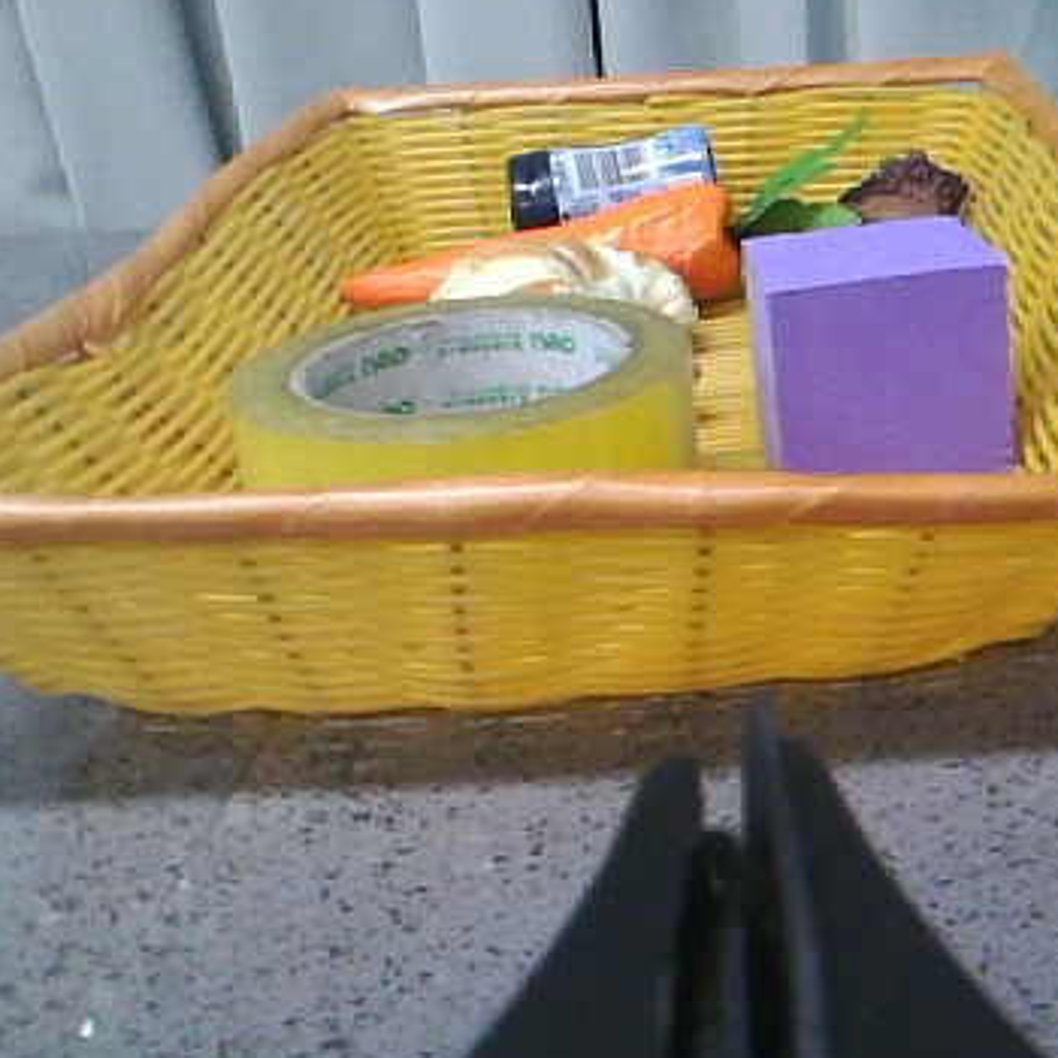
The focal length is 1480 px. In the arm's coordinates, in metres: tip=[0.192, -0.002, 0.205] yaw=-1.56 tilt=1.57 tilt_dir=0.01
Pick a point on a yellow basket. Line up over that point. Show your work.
Yellow basket: at (40, 500)
Where the gripper would land: below the picture
Gap right in the picture ≈ -0.125 m
Gap up in the picture ≈ 0.149 m
Picture right, in the arm's axes = (cos(yaw), sin(yaw)) = (cos(-1.56), sin(-1.56)) = (0.011, -1.000)
Picture up, in the arm's axes = (-sin(yaw), cos(yaw)) = (1.000, 0.011)
Move = gap right × picture right + gap up × picture up = -0.125 × (0.011, -1.000) + 0.149 × (1.000, 0.011) = (0.148, 0.127) m
Goal = tip + move = (0.192, -0.002) + (0.148, 0.127) = (0.340, 0.125) m
Length of the move = √(0.148² + 0.127²) = 0.195 m
Lined up already (within 0.02 m)? 0.195 ≥ 0.02, so no
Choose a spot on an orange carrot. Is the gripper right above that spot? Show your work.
Orange carrot: at (678, 222)
Where the gripper would land: below the picture
Gap right in the picture ≈ -0.018 m
Gap up in the picture ≈ 0.423 m
Picture right, in the arm's axes = (cos(yaw), sin(yaw)) = (cos(-1.56), sin(-1.56)) = (0.011, -1.000)
Picture up, in the arm's axes = (-sin(yaw), cos(yaw)) = (1.000, 0.011)
Move = gap right × picture right + gap up × picture up = -0.018 × (0.011, -1.000) + 0.423 × (1.000, 0.011) = (0.423, 0.023) m
Goal = tip + move = (0.192, -0.002) + (0.423, 0.023) = (0.615, 0.021) m
Length of the move = √(0.423² + 0.023²) = 0.424 m
Lined up (within 0.02 m)? 0.424 ≥ 0.02, so no
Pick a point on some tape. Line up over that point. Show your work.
Tape: at (324, 430)
Where the gripper would land: below the picture
Gap right in the picture ≈ -0.090 m
Gap up in the picture ≈ 0.204 m
Picture right, in the arm's axes = (cos(yaw), sin(yaw)) = (cos(-1.56), sin(-1.56)) = (0.011, -1.000)
Picture up, in the arm's axes = (-sin(yaw), cos(yaw)) = (1.000, 0.011)
Move = gap right × picture right + gap up × picture up = -0.090 × (0.011, -1.000) + 0.204 × (1.000, 0.011) = (0.203, 0.092) m
Goal = tip + move = (0.192, -0.002) + (0.203, 0.092) = (0.395, 0.090) m
Length of the move = √(0.203² + 0.092²) = 0.223 m
Lined up already (within 0.02 m)? 0.223 ≥ 0.02, so no
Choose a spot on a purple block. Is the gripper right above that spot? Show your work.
Purple block: at (881, 324)
Where the gripper would land: below the picture
Gap right in the picture ≈ 0.035 m
Gap up in the picture ≈ 0.253 m
Picture right, in the arm's axes = (cos(yaw), sin(yaw)) = (cos(-1.56), sin(-1.56)) = (0.011, -1.000)
Picture up, in the arm's axes = (-sin(yaw), cos(yaw)) = (1.000, 0.011)
Move = gap right × picture right + gap up × picture up = 0.035 × (0.011, -1.000) + 0.253 × (1.000, 0.011) = (0.253, -0.032) m
Goal = tip + move = (0.192, -0.002) + (0.253, -0.032) = (0.445, -0.034) m
Length of the move = √(0.253² + (-0.032)²) = 0.255 m
Lined up (within 0.02 m)? 0.255 ≥ 0.02, so no
